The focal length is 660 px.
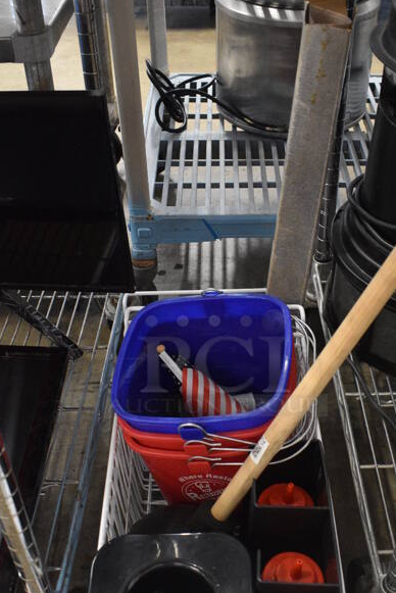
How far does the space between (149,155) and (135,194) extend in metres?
0.25

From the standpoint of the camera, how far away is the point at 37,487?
2.88 feet

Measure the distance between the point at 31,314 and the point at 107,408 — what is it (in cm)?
22

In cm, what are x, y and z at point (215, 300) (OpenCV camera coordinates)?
(3, 1, 98)

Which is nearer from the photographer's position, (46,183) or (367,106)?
(46,183)

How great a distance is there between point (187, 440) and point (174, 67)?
6.57 ft

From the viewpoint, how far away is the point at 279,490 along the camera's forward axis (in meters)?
0.86

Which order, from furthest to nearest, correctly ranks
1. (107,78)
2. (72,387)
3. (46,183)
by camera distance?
(107,78), (72,387), (46,183)

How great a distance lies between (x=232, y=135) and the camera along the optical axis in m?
1.61

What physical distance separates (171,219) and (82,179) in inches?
16.5

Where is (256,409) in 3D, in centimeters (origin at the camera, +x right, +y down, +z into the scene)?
(7, 14, 81)

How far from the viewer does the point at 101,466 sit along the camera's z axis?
1141 mm

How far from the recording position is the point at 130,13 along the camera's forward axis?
1.19m

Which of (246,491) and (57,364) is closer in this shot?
(246,491)

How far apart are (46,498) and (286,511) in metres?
0.49

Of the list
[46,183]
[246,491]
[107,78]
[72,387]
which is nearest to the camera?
[246,491]

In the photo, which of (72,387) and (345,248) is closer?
(345,248)

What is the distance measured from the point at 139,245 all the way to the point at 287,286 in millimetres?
432

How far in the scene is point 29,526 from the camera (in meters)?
0.64

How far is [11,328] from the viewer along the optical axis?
1.42 meters

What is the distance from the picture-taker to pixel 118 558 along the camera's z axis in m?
0.71

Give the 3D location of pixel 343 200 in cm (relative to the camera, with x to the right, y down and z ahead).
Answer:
(32, -21, 149)

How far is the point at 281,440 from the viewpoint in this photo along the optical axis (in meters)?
0.75
